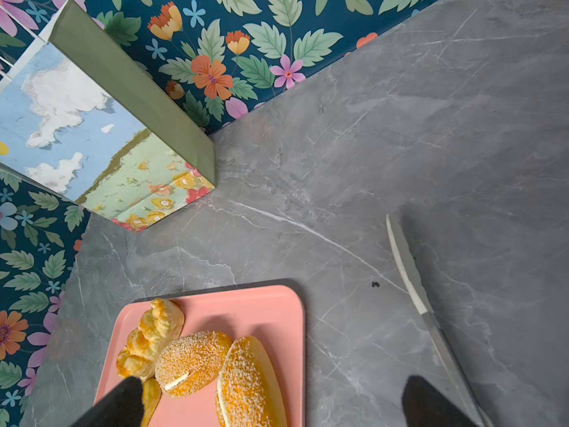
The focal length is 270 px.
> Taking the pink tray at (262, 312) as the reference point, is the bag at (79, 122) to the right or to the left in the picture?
left
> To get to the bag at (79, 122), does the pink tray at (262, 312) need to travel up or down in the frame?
up
